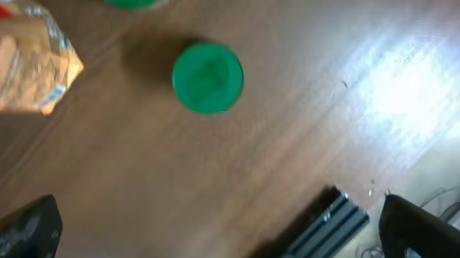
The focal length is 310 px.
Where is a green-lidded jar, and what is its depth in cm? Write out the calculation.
Location: (209, 70)
Opposite edges: (208, 42), (208, 113)
Size in the image = 113 − 42 = 71 px
Real size ≈ 6.4 cm
Distance = focal length × real size / size in the image = 310 × 6.4 / 71 = 27.9 cm
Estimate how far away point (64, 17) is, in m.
0.34
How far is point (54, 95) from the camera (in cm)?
32.6
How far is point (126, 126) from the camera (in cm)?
36.9
